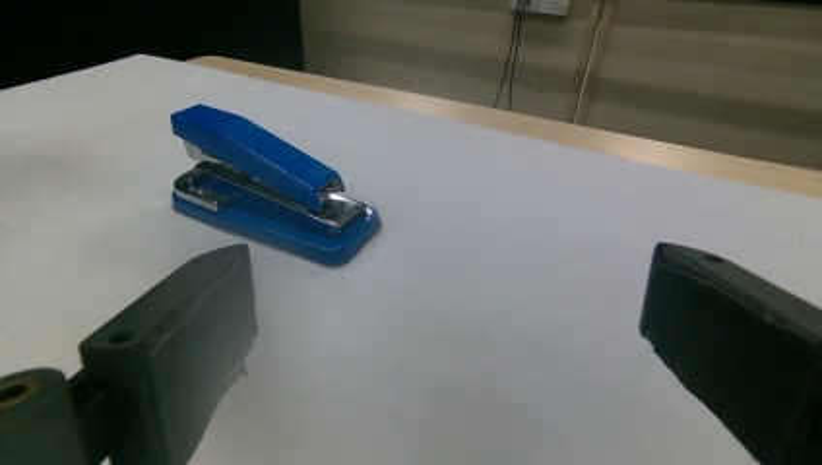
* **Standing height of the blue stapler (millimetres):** 56
